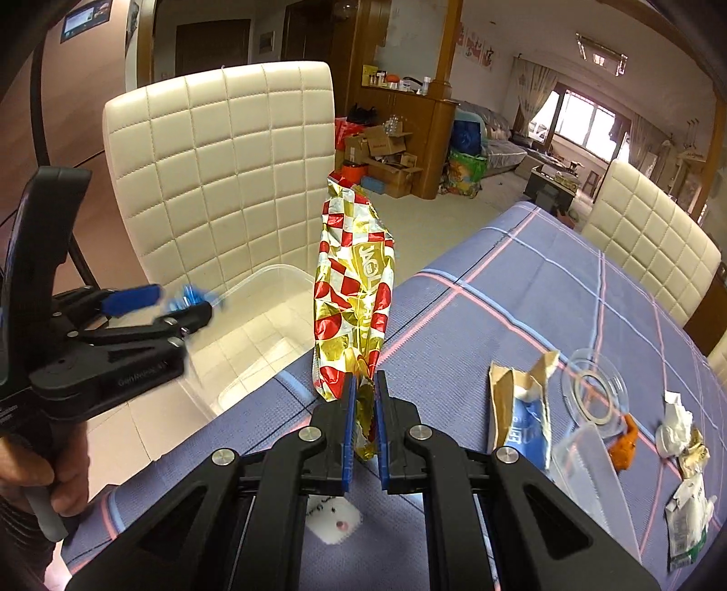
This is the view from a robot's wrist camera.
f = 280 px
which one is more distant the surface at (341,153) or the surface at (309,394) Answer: Looks like the surface at (341,153).
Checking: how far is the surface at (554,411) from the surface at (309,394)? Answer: I'd say 180 mm.
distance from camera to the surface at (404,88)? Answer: It's roughly 1747 mm from the lens.
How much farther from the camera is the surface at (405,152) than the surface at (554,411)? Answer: 1835 mm behind.
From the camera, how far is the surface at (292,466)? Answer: The surface at (292,466) sits about 62 mm away.
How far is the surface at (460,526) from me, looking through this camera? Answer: Its depth is about 42 mm.
